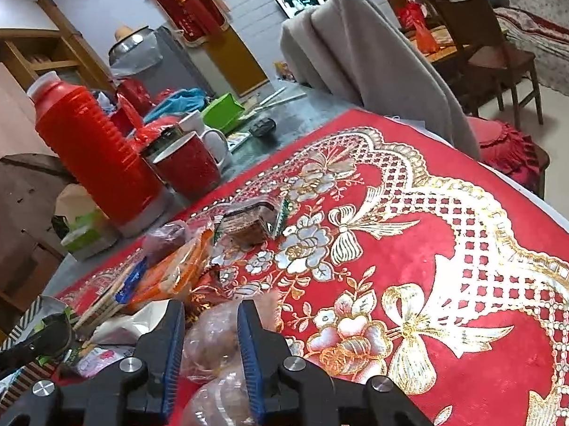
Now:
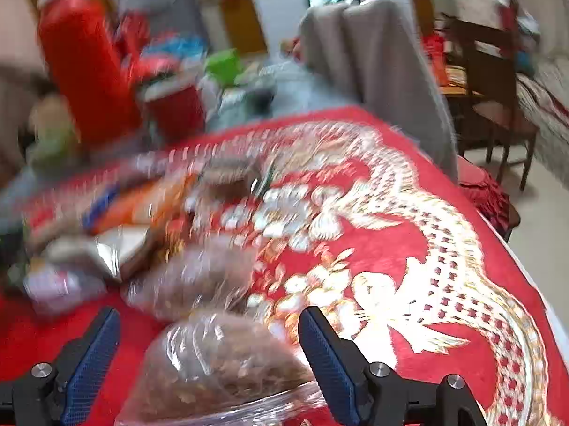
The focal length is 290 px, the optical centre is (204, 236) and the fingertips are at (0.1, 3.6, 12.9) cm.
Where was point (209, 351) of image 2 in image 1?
[232, 406]
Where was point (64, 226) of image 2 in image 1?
[104, 308]
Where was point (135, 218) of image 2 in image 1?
[162, 287]
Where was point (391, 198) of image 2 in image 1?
[407, 195]
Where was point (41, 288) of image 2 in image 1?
[91, 367]
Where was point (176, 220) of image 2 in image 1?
[201, 280]
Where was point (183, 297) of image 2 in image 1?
[208, 356]
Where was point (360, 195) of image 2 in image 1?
[375, 202]
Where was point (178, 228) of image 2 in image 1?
[204, 287]
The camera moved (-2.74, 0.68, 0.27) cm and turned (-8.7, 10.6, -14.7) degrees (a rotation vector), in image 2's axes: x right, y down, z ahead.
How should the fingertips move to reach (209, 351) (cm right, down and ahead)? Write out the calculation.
In image 1: (232, 406)
Lens distortion: large, but it has little effect on this depth
Corrected for the turn = (232, 406) rotated by (8.7, -10.6, 14.7) degrees = (143, 348)
Shift in x = 143 - 209 = -66 px
Pixels from centre = 143 - 204 = -61 px
Depth = (focal length * move right - pixels from centre * move ahead) / shift = (290 * (-2.74) - (-61) * 0.27) / (-66) = (-794.6 - (-16.47)) / (-66) = -778.13 / (-66) = 11.8 cm
Right of the camera: about 0.2 cm
Down from the camera: about 5.0 cm
From the fingertips = (right, down, depth) - fingertips = (0.2, 5.0, 11.8) - (0.1, 3.6, 12.9) = (0.1, 1.4, -1.1) cm
Between the fingers? maybe
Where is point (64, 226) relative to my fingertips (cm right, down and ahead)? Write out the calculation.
In image 1: (104, 308)
Lens distortion: too large to triangulate
Depth by eye: about 25.4 cm
Right of the camera: about -13.4 cm
Down from the camera: about -0.9 cm
From the fingertips = (right, down, depth) - fingertips = (-13.4, -0.9, 25.4) - (0.1, 3.6, 12.9) = (-13.5, -4.5, 12.5) cm
Between the fingers? no
